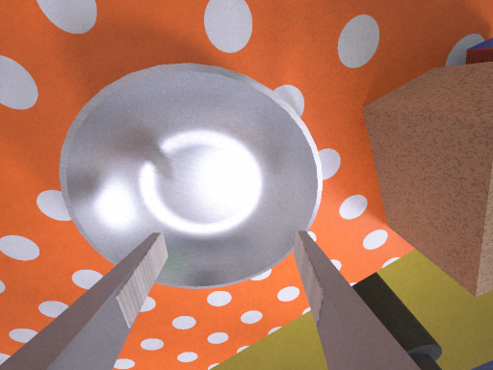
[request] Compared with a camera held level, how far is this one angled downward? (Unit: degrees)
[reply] 63°.
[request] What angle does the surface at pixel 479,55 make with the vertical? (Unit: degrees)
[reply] 16°.
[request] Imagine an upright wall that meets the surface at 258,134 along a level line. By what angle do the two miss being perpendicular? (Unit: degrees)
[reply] 35°.
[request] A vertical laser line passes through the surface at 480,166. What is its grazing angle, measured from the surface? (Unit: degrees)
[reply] 0°.
